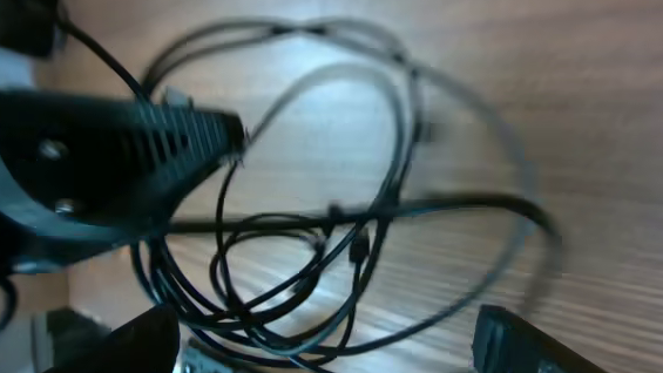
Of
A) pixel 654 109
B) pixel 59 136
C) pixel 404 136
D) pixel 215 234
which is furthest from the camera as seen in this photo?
pixel 215 234

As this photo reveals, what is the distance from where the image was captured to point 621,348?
28.8cm

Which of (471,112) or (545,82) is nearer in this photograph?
(545,82)

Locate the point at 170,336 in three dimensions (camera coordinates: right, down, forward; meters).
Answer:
(-0.039, 0.036, 0.091)

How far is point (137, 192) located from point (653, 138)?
326mm

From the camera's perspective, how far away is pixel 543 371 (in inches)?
2.69

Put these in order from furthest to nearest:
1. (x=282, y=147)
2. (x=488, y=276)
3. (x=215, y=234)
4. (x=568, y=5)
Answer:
(x=215, y=234) → (x=282, y=147) → (x=488, y=276) → (x=568, y=5)

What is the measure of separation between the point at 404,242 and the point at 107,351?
0.329 m

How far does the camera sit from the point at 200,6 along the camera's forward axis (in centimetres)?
49.8

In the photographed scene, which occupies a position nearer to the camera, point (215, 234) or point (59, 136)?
point (59, 136)

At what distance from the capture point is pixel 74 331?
84.18 inches

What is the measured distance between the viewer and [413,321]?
0.379 metres

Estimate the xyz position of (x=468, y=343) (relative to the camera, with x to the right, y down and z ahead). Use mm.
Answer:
(127, 145, 351)

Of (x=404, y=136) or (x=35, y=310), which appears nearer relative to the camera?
(x=404, y=136)

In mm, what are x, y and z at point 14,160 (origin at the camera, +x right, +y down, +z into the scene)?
(-103, -9, 123)

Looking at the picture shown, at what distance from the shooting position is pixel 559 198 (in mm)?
300

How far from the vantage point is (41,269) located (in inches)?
5.17

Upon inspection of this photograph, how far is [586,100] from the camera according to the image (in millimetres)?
284

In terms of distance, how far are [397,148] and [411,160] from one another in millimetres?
18

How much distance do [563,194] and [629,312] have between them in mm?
99

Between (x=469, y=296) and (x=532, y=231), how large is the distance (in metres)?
0.081

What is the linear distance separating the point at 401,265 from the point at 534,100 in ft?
0.627

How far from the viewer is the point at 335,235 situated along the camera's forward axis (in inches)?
16.46
